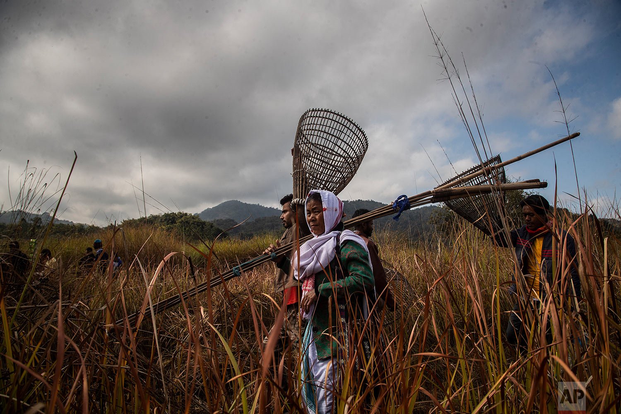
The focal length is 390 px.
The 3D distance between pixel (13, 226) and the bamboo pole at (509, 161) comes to 3.74 m.
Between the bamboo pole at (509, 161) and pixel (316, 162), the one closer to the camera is the bamboo pole at (509, 161).
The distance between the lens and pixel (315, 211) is 2.68 m.
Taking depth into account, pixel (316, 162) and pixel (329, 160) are 0.13 m apart.
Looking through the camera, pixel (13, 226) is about 2.97 m away.
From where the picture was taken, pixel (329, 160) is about 3.47 m away.
